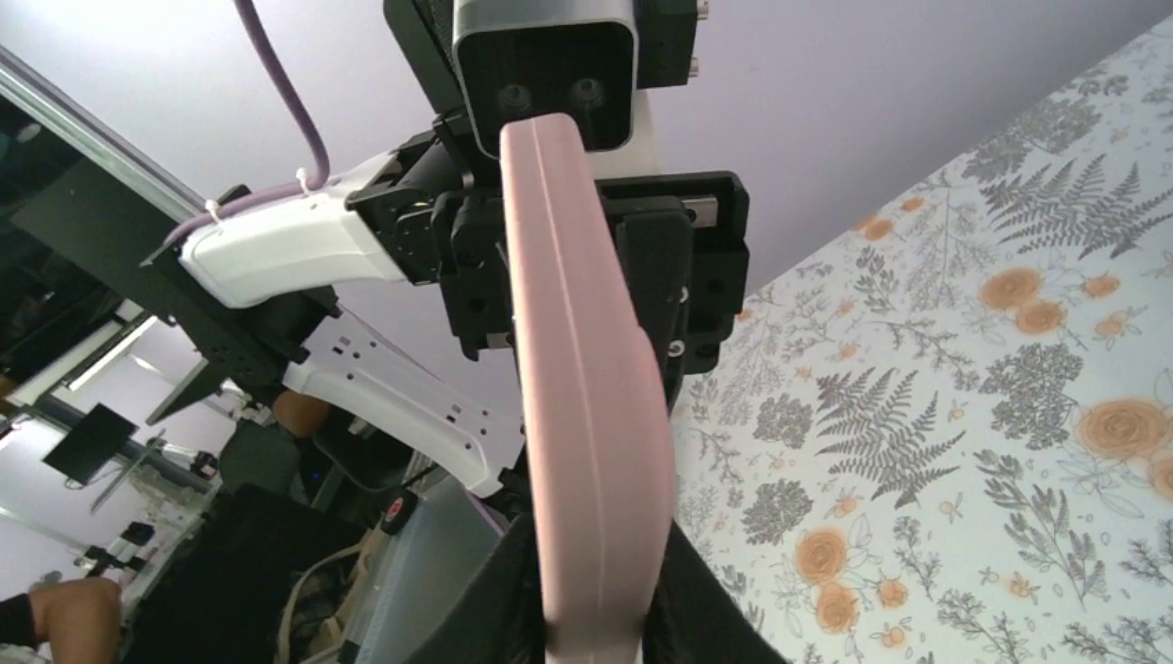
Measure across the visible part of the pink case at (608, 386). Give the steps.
Real span ≈ 1.5 cm
Endpoints: (523, 395), (660, 382)
Apparent span = √((660 - 523)² + (395 - 382)²) = 138 px
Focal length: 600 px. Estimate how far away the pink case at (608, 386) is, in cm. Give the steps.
Distance from the camera = focal length × real span / apparent span = 600 × 1.5 / 138 = 6.5 cm
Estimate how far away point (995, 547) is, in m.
0.348
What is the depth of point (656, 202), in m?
0.177
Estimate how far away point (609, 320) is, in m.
0.068
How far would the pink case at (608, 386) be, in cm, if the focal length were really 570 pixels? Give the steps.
Distance from the camera = focal length × real span / apparent span = 570 × 1.5 / 138 = 6.2 cm
